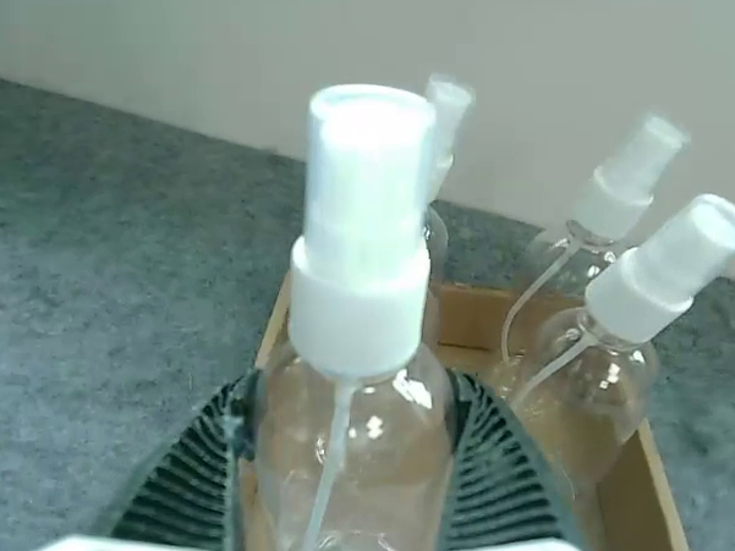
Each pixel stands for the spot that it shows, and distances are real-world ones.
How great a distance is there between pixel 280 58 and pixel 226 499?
13.69 inches

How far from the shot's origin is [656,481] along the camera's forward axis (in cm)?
19.1

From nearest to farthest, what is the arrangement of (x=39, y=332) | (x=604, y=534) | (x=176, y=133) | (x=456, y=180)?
1. (x=604, y=534)
2. (x=39, y=332)
3. (x=456, y=180)
4. (x=176, y=133)

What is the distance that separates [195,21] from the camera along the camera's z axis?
0.385 metres

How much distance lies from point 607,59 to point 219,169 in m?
0.260

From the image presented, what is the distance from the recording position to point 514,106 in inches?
13.41

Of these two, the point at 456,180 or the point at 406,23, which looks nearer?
the point at 406,23

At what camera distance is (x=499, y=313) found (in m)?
0.267

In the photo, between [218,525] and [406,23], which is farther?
[406,23]

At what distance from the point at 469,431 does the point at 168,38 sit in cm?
39.7

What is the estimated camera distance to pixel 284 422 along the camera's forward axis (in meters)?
0.101

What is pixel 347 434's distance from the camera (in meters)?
0.098

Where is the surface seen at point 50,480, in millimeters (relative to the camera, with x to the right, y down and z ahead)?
(-125, 81, 219)

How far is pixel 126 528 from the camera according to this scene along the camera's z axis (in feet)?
0.242

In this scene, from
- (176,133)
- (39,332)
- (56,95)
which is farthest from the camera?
(56,95)

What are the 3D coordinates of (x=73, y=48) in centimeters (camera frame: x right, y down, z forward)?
(-23.0, -17.8, 43.7)

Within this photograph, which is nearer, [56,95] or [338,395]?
[338,395]

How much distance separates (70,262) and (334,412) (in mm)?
274

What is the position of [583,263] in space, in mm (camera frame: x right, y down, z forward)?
(79, -4, 202)

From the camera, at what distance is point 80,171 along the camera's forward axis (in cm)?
38.3

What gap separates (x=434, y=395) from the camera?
0.329 feet

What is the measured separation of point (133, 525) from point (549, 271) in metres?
0.178

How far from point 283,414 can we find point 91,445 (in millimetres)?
171
